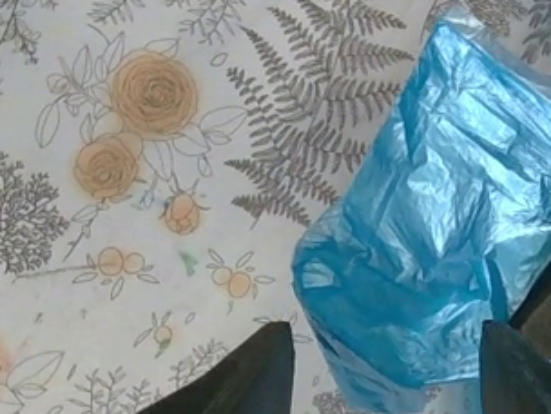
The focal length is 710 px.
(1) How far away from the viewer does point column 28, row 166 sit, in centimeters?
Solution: 33.5cm
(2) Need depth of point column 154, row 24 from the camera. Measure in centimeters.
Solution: 35.2cm
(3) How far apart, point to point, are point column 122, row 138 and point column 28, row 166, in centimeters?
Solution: 4.2cm
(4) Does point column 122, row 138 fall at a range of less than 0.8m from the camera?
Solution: Yes
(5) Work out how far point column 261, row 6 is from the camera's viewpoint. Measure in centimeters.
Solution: 36.7cm
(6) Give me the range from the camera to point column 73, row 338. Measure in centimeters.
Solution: 33.8cm
